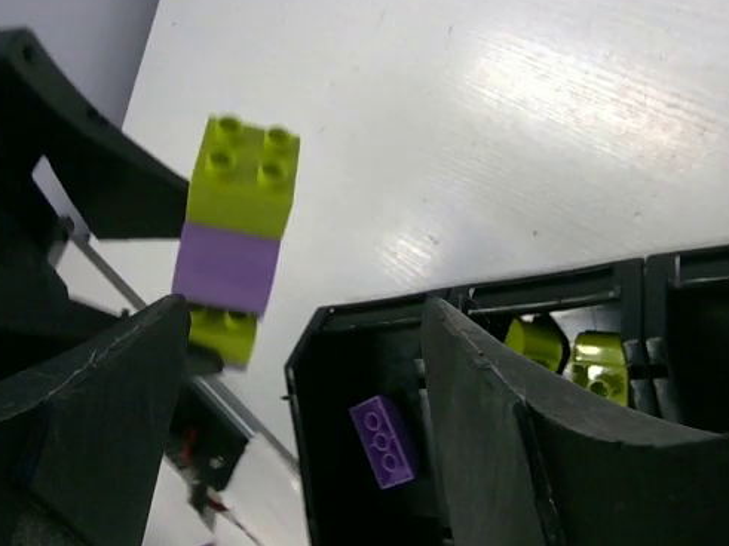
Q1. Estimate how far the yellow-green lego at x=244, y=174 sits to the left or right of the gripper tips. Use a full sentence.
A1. The sideways correction needed to align the end effector with the yellow-green lego at x=244, y=174 is 20 millimetres left.

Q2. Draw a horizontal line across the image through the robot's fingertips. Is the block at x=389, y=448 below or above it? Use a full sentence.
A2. In the image, the block at x=389, y=448 is below the robot's fingertips.

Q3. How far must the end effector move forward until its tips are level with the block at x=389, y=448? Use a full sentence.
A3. The forward distance from the fingertips along the tool axis to the block at x=389, y=448 is 77 millimetres.

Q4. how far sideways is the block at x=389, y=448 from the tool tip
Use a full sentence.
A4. The left-right offset of the block at x=389, y=448 with respect to the end effector is 54 millimetres right.

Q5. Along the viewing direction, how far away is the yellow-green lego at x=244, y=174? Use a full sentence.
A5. Seen from the camera, the yellow-green lego at x=244, y=174 lies at a depth of 180 millimetres.

